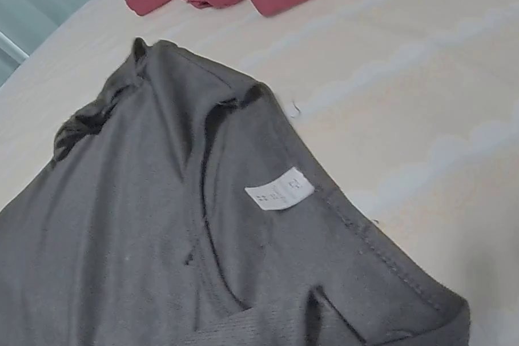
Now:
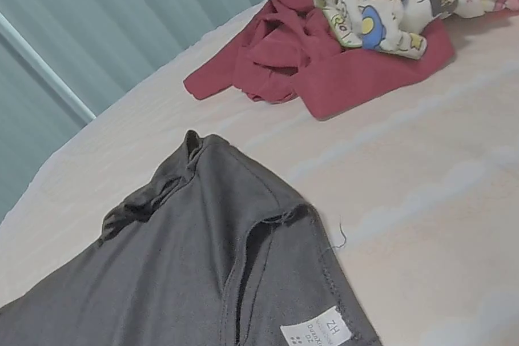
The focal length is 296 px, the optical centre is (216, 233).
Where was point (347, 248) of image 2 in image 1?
[302, 119]
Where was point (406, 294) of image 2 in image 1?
[361, 151]
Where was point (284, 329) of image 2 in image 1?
[249, 190]
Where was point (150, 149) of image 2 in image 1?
[95, 68]
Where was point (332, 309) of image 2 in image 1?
[292, 169]
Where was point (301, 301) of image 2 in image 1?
[261, 167]
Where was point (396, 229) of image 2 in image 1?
[346, 99]
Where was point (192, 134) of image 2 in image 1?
[138, 42]
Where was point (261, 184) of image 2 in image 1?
[214, 77]
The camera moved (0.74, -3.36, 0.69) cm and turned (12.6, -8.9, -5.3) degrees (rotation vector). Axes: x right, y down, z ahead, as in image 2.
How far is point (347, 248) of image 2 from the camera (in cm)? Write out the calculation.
In image 1: (302, 119)
Lens distortion: too large to triangulate
Estimated depth ≈ 16.1 cm
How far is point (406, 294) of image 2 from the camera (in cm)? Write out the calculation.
In image 1: (361, 151)
Lens distortion: too large to triangulate
Estimated depth ≈ 12.6 cm
